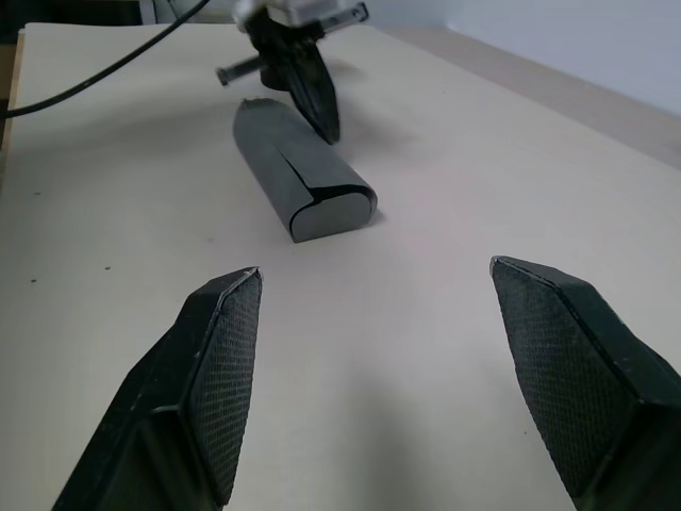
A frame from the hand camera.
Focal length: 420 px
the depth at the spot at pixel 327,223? 0.276 m
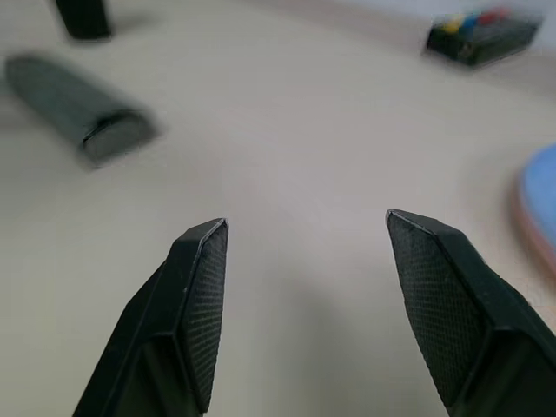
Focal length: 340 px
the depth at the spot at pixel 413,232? 0.084 m
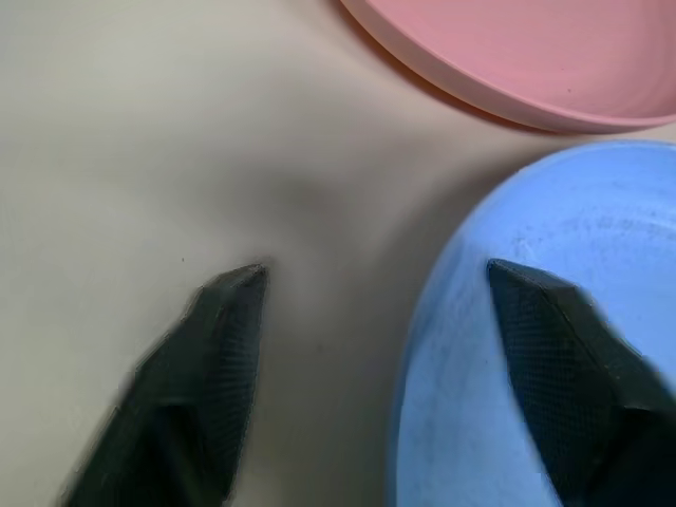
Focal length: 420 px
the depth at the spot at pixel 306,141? 0.130 m
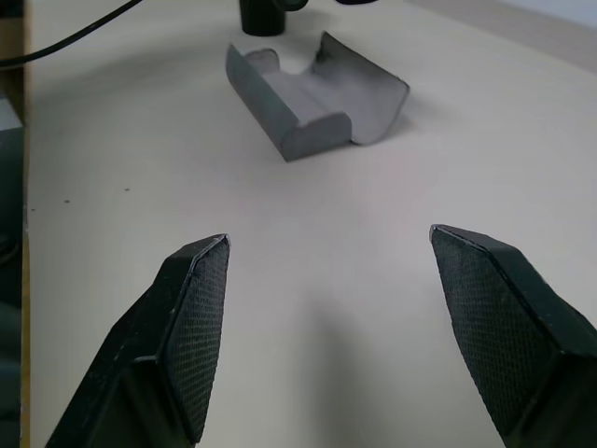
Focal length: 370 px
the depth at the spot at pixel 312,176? 0.261 m
